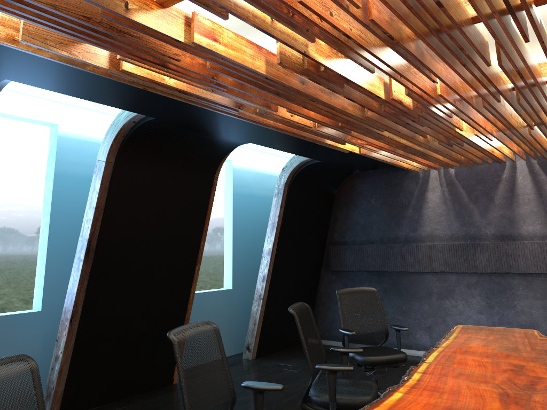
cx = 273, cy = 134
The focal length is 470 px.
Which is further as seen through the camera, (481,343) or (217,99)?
(481,343)

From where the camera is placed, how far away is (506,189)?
23.5 ft

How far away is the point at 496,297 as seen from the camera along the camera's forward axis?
697 cm

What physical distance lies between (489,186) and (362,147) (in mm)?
2712

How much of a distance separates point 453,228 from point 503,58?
4841 mm

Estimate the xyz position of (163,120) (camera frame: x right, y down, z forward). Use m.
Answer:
(-1.16, -0.15, 4.93)

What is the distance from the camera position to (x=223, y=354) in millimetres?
3245

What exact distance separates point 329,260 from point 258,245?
4.45 ft

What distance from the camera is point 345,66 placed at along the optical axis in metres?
3.45

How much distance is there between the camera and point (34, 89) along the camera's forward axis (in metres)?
5.46

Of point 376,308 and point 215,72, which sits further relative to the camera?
point 376,308

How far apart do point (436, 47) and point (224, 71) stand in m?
1.43

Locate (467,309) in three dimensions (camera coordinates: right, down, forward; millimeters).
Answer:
(2968, 2678, 7181)

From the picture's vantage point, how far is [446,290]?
741 centimetres

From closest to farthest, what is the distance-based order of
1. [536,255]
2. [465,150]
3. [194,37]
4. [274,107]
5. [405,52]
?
[194,37]
[405,52]
[274,107]
[465,150]
[536,255]

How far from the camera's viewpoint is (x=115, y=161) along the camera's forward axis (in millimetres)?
5125

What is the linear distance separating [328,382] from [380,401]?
0.94m

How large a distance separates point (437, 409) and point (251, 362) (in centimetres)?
520

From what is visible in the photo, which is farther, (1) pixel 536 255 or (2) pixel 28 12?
(1) pixel 536 255

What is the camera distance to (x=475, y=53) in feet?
10.6

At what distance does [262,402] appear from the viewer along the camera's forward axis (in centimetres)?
314

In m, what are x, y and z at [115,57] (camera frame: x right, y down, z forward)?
(-1.10, -0.54, 3.24)

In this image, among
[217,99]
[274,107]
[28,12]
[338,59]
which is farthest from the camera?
[274,107]
